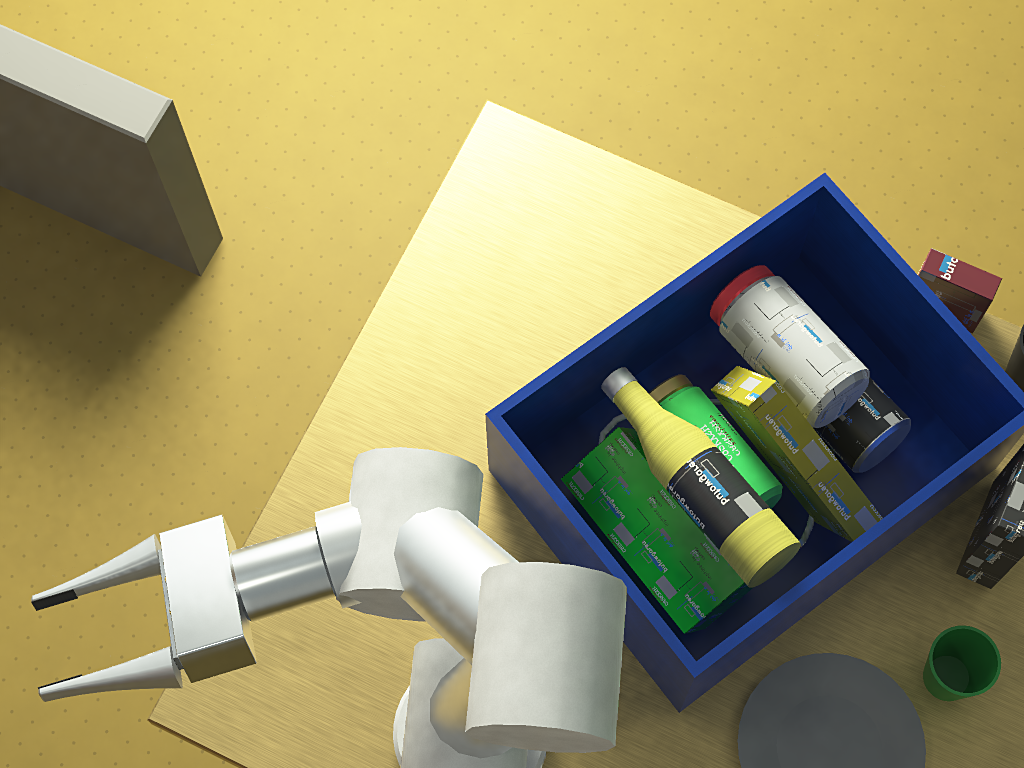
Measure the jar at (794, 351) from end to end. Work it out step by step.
True span ≈ 16.2 cm
Edges: (729, 283), (848, 408)
Span in pixels = sqrt((848 - 729)^2 + (408 - 283)^2) = 173 px
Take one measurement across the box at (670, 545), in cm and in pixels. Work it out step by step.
True span ≈ 19.3 cm
Edges: (593, 449), (723, 611)
Span in pixels = sqrt((723 - 593)^2 + (611 - 449)^2) = 208 px
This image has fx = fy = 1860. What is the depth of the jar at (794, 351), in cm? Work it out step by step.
Distance from the camera = focal length * true span / span in pixels = 1860 * 16.2 / 173 = 174.2 cm
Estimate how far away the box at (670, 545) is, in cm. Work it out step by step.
Distance from the camera = focal length * true span / span in pixels = 1860 * 19.3 / 208 = 172.6 cm
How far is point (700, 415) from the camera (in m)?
1.728
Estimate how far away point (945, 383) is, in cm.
178.7
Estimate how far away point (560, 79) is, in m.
2.710
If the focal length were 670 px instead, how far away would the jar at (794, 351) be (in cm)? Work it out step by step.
Distance from the camera = focal length * true span / span in pixels = 670 * 16.2 / 173 = 62.7 cm
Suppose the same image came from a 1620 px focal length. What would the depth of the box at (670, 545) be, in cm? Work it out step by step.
Distance from the camera = focal length * true span / span in pixels = 1620 * 19.3 / 208 = 150.3 cm
